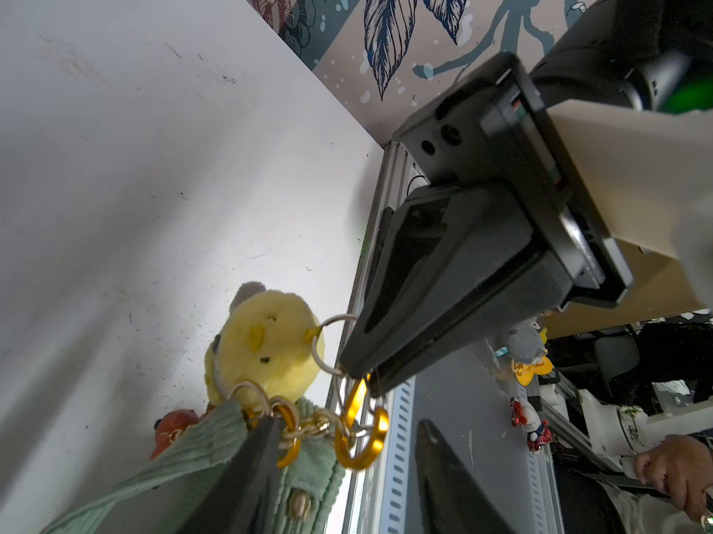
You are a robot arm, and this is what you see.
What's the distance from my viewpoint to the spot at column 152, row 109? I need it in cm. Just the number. 30.7
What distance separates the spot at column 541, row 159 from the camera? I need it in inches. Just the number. 3.7
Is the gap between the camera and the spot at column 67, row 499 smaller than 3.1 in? nope
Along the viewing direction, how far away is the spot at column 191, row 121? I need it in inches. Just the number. 13.2
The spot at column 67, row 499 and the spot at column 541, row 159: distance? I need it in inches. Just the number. 11.9
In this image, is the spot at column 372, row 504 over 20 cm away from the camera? yep
